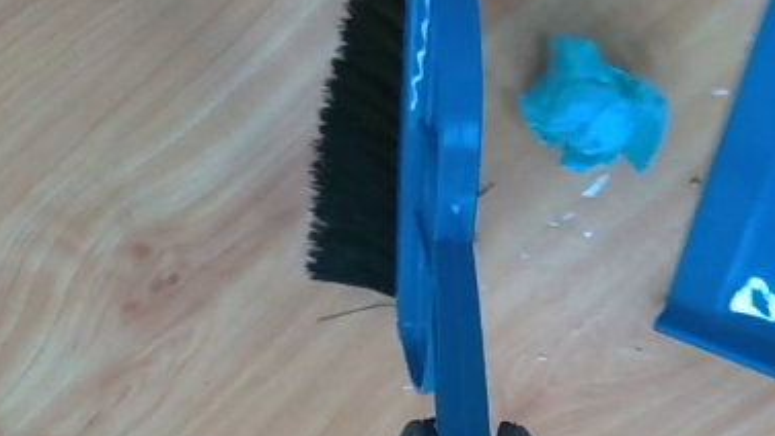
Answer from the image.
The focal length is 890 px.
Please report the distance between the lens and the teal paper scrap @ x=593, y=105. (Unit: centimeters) 20.1 centimeters.
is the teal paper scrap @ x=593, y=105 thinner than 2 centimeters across No.
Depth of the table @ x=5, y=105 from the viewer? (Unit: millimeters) 227 millimeters.
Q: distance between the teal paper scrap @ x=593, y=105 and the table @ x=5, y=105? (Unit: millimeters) 150 millimeters.
